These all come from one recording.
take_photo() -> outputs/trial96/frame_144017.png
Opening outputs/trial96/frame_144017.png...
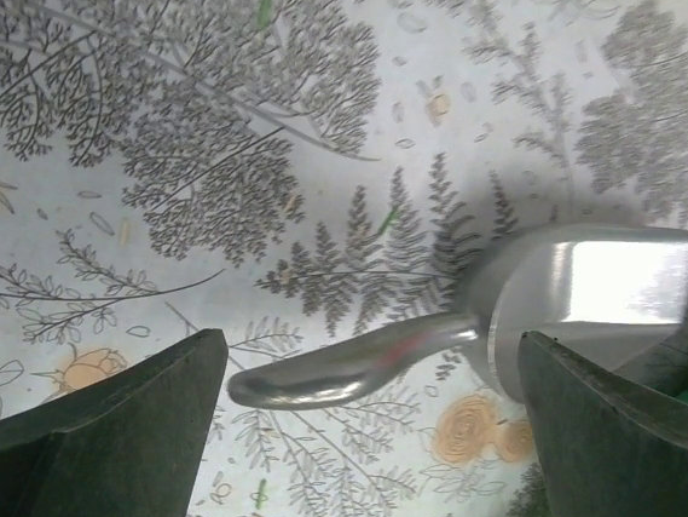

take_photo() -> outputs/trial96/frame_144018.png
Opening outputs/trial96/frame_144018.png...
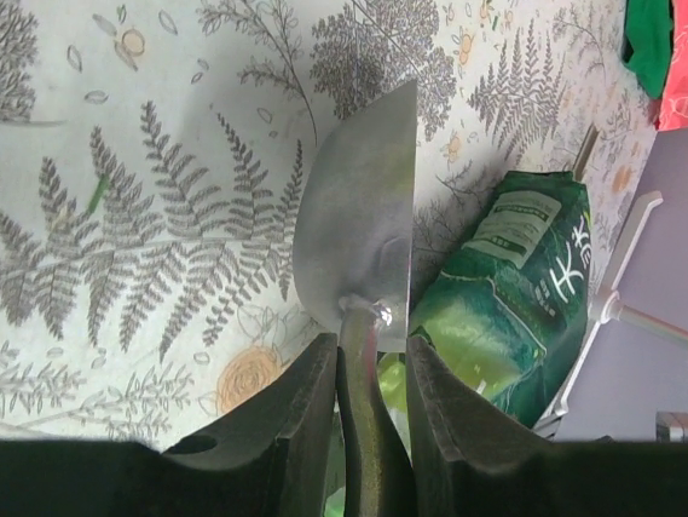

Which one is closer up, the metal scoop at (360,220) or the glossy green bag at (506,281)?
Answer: From the camera's viewpoint, the closer of the metal scoop at (360,220) and the glossy green bag at (506,281) is the metal scoop.
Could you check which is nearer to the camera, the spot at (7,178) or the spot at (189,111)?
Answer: Of the spot at (7,178) and the spot at (189,111), the shallower in depth is the spot at (7,178).
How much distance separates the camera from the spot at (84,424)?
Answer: From the viewpoint of this photo, the spot at (84,424) is 202 millimetres away.
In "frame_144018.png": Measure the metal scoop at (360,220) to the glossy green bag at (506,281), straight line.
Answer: Straight-line distance, the metal scoop at (360,220) to the glossy green bag at (506,281): 163 millimetres.
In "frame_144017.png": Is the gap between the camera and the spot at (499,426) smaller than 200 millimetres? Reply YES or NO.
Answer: NO
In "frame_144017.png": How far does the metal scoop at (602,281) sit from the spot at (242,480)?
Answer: The 3D distance between the spot at (242,480) and the metal scoop at (602,281) comes to 181 millimetres.
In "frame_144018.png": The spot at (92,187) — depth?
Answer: As far as I can tell, the spot at (92,187) is 178 millimetres from the camera.
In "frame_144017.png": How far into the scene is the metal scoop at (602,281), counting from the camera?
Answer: The estimated depth of the metal scoop at (602,281) from the camera is 230 millimetres.
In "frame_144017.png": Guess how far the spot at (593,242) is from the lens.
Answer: The spot at (593,242) sits 222 millimetres from the camera.
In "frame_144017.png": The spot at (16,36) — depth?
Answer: The spot at (16,36) lies at roughly 151 millimetres from the camera.
